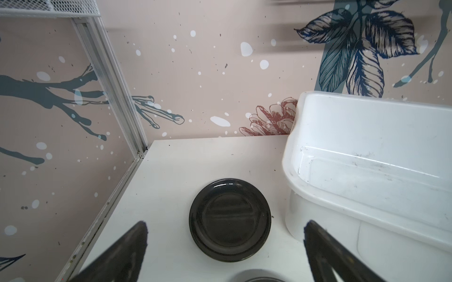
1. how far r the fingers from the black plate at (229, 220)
About 22.4 cm.
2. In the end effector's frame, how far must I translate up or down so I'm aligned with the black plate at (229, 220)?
Down: 17.6 cm.
